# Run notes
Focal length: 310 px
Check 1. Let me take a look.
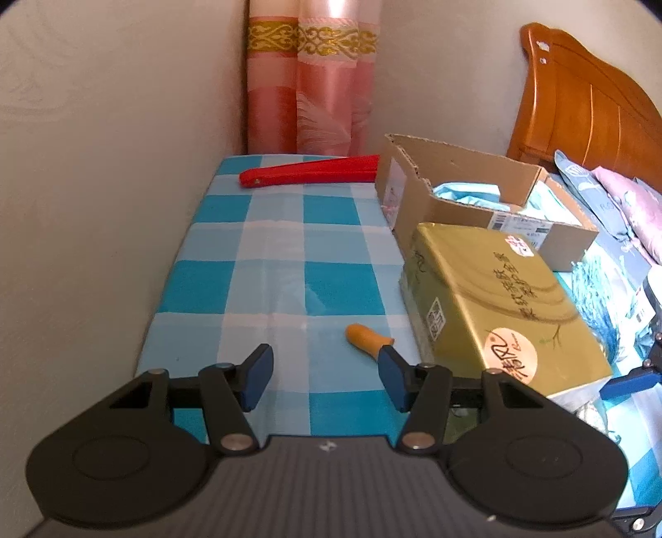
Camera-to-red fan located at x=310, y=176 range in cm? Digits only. 35.1
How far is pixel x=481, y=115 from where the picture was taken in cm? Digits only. 98.5
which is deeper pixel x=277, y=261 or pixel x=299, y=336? pixel x=277, y=261
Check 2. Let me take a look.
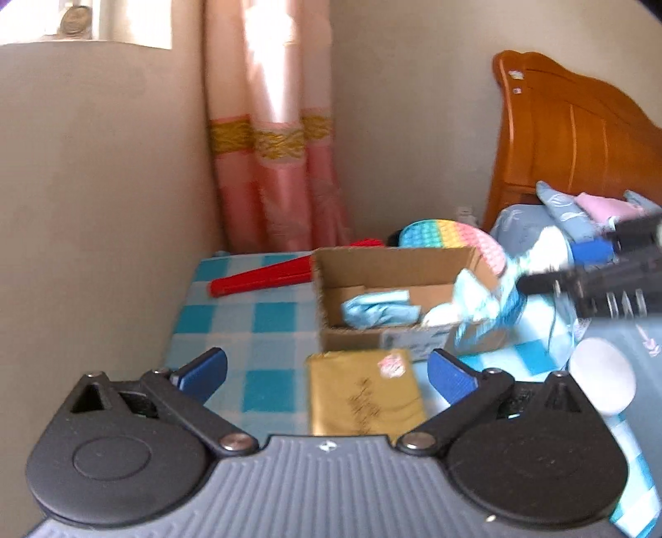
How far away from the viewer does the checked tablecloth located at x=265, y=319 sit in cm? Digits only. 39.8
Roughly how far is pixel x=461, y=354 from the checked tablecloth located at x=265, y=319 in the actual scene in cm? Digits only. 25.2
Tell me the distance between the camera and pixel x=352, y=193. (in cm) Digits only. 117.1
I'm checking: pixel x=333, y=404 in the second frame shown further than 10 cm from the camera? Yes.
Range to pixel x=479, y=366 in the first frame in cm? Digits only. 11.9
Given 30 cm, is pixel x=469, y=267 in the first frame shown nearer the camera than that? Yes.
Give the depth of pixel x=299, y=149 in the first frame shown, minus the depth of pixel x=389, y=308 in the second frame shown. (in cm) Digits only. 16.8
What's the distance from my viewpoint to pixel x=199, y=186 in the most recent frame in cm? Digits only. 50.2
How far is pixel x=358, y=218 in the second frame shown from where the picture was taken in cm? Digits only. 123.6
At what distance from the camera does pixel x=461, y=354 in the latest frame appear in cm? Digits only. 33.6
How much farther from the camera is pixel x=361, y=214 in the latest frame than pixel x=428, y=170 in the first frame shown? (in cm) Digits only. 90.0
